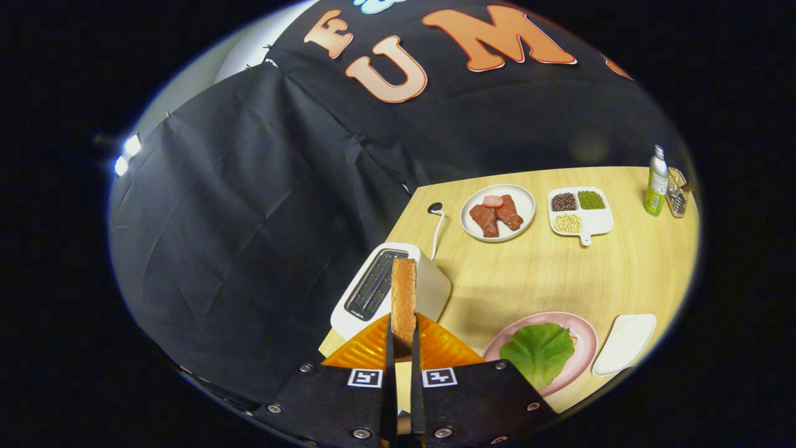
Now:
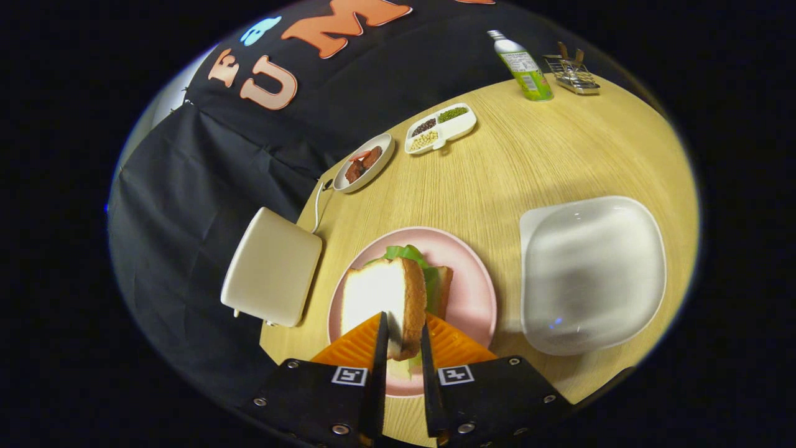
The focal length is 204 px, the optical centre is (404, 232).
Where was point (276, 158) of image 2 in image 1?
[366, 151]
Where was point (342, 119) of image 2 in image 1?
[459, 138]
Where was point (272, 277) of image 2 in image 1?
hidden
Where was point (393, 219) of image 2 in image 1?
[538, 293]
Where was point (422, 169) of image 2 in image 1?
[564, 252]
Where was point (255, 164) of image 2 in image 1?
[342, 151]
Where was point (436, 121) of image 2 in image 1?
[577, 202]
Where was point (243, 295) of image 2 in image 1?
hidden
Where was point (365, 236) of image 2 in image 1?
[507, 299]
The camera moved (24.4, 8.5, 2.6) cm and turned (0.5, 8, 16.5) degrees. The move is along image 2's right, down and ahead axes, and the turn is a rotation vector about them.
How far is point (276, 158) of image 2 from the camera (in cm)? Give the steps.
Same point in image 1: (366, 151)
Lens distortion: too large to triangulate
Depth ≈ 85.1 cm
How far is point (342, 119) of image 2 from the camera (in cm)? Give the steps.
Same point in image 1: (459, 138)
Lens distortion: too large to triangulate
Depth ≈ 68.2 cm
